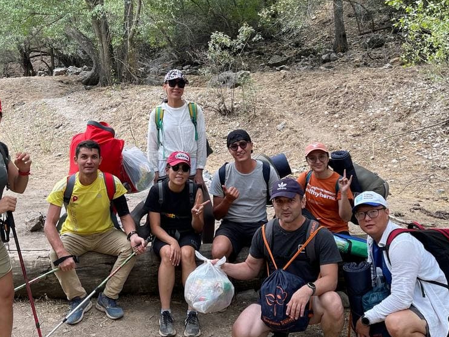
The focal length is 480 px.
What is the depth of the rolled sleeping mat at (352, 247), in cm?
361.3
